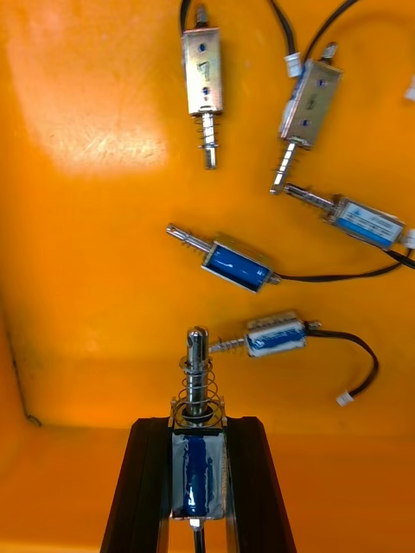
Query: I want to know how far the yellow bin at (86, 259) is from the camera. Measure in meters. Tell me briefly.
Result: Depth: 0.175 m.
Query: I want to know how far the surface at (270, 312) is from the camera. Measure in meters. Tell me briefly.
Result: Depth: 0.179 m.
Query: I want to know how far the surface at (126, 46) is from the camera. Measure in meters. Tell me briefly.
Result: Depth: 0.142 m.
